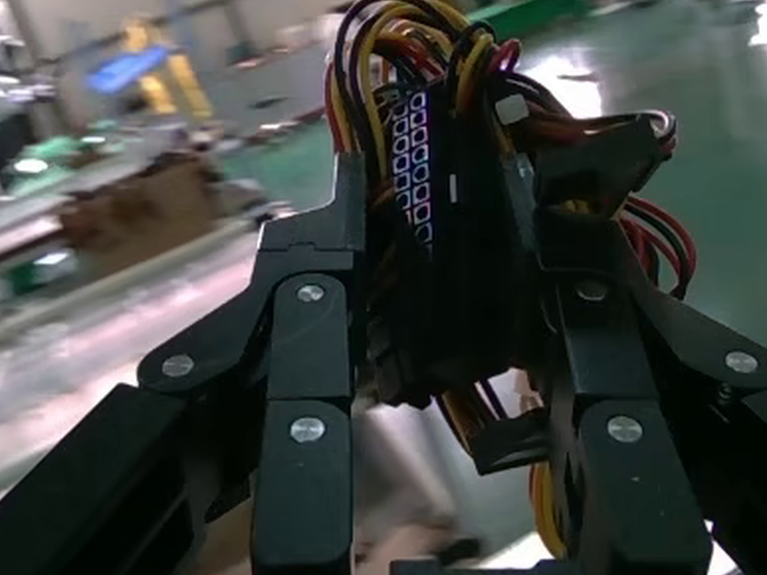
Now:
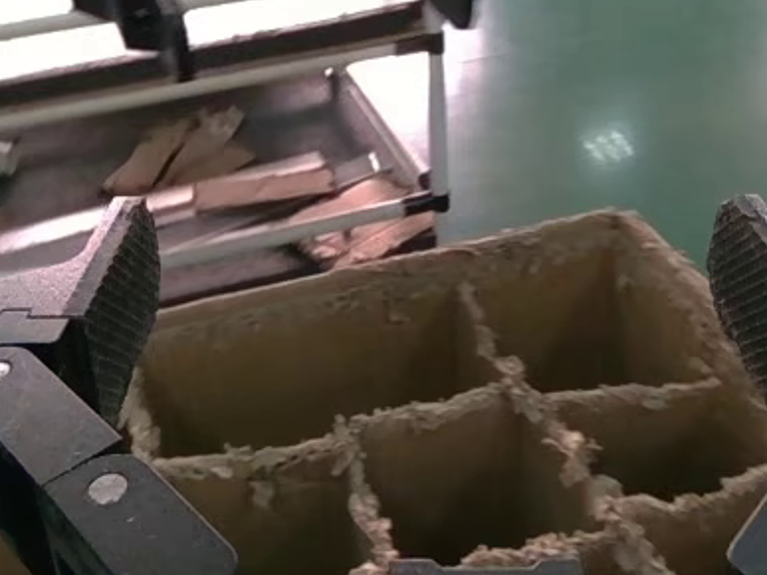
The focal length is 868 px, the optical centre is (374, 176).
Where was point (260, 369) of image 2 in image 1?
out of view
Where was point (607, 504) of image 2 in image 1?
out of view
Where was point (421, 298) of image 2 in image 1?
out of view
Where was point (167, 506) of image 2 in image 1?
on the gripper
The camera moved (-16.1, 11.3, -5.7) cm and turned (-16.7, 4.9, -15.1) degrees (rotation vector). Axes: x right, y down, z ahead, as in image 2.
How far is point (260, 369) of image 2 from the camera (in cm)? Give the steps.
Same point in image 1: out of view, so can't triangulate
Depth ~ 47.7 cm
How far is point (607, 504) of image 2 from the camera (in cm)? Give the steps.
Same point in image 1: out of view, so can't triangulate
Depth ~ 35.8 cm
